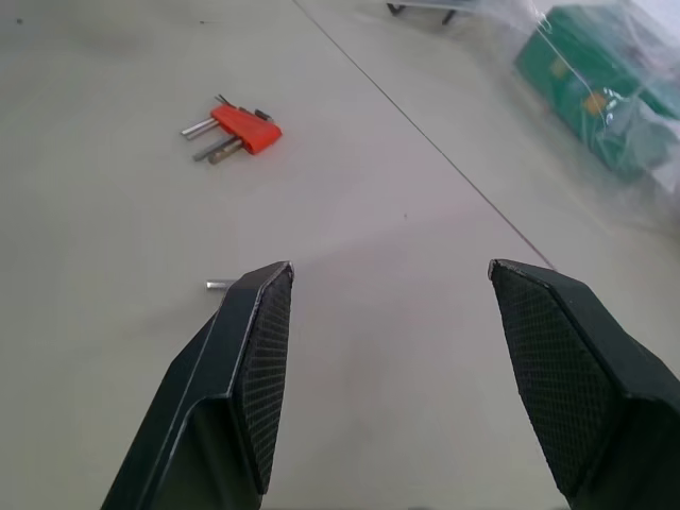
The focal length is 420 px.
Which is closer: the surface at x=285, y=318, the surface at x=261, y=131? -> The surface at x=285, y=318
Any idea how far the surface at x=588, y=227 is from the surface at x=274, y=394? Report lengths in cm. A rough figure will do. -> 35 cm
Note to self: check how much farther the surface at x=577, y=72 is from the camera than the surface at x=274, y=394. Report lengths in cm. A rough figure will do. -> 32 cm
Let me know the depth of the surface at x=588, y=227. Report lengths in cm. A rough figure will do. -> 35 cm
